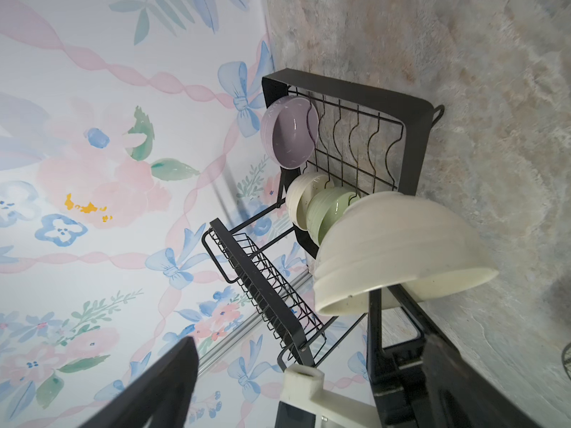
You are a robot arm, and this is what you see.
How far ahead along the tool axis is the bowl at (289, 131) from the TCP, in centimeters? ~38 centimeters
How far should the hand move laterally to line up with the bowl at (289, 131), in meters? left by 0.05 meters
